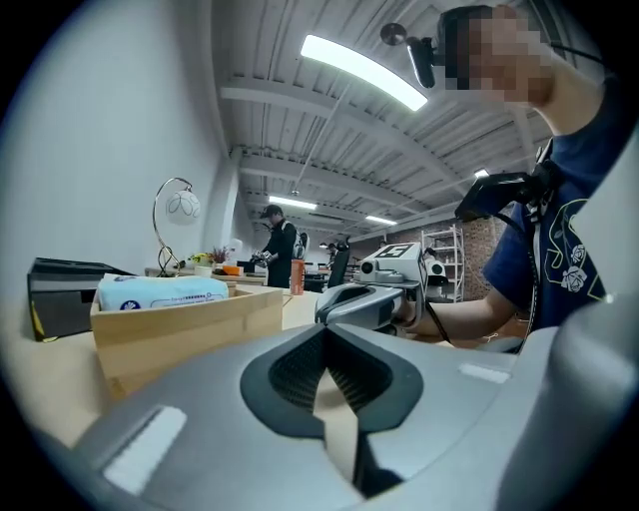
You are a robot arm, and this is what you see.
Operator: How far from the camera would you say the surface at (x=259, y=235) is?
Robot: Seen from the camera, the surface at (x=259, y=235) lies at a depth of 13.8ft.
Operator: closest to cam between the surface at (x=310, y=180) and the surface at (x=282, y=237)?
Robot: Between the surface at (x=310, y=180) and the surface at (x=282, y=237), the one more in the foreground is the surface at (x=282, y=237).
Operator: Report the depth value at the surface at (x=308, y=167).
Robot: Measured from the camera, the surface at (x=308, y=167) is 8.9ft away.
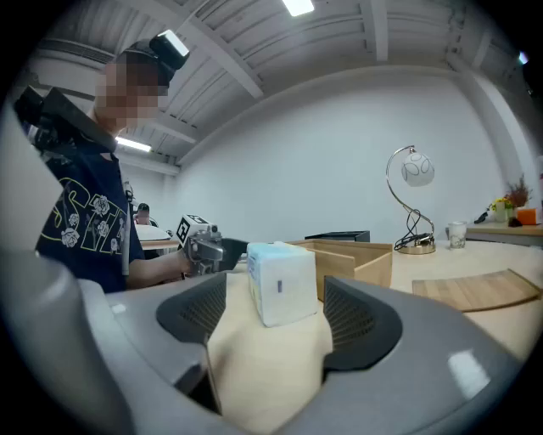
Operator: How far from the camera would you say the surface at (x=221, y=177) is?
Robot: Seen from the camera, the surface at (x=221, y=177) lies at a depth of 5.7ft.
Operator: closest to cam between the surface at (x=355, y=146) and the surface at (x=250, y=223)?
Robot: Between the surface at (x=355, y=146) and the surface at (x=250, y=223), the one more in the foreground is the surface at (x=355, y=146).
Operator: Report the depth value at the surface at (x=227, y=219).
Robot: Measured from the camera, the surface at (x=227, y=219) is 5.4ft away.
